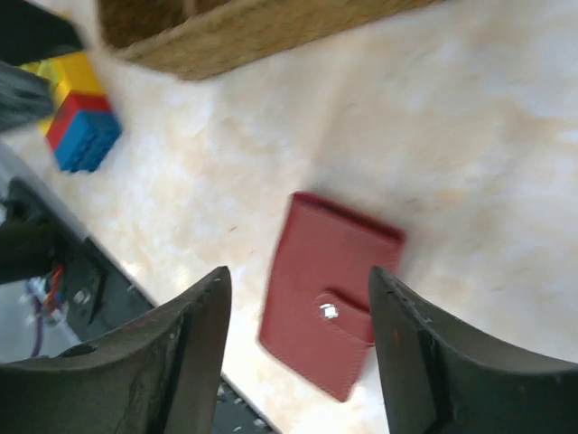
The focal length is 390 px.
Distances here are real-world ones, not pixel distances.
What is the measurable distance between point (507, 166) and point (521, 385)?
16.2cm

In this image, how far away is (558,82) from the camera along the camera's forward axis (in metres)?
0.163

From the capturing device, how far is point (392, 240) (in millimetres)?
199

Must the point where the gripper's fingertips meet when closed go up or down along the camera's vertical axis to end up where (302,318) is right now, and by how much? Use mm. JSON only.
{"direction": "down", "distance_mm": 40}

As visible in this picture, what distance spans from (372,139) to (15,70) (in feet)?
0.525

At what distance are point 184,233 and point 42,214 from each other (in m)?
0.218

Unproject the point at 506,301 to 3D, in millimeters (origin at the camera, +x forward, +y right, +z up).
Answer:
(186, 107, -42)

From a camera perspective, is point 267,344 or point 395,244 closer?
point 395,244

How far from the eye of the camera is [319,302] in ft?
0.738

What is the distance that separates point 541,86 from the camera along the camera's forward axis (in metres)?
0.167

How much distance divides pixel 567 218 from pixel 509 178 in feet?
0.099

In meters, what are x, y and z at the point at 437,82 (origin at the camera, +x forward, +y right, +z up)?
(0.193, 0.075, 0.068)

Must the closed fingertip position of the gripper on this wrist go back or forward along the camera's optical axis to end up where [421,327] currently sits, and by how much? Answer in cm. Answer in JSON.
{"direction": "back", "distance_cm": 6.4}

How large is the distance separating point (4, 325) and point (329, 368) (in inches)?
20.47

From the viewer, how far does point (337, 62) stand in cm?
22.3

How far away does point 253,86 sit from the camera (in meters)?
0.260

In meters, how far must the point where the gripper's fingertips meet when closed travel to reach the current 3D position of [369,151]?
0.099

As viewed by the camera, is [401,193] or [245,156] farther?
[245,156]

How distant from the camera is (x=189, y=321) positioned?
92mm

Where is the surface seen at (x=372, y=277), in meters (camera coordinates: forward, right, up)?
(0.130, 0.028, -0.020)

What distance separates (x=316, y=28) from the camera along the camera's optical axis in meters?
0.208

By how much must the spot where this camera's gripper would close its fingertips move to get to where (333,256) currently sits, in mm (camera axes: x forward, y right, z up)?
(67, 20, 0)

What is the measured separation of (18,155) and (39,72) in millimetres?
167

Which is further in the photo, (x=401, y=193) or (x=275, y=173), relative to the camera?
(x=275, y=173)

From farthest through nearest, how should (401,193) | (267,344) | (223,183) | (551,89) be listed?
(223,183) → (267,344) → (401,193) → (551,89)

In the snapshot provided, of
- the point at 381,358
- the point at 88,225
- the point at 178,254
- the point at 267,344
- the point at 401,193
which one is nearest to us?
the point at 381,358

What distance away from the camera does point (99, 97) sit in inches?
13.85
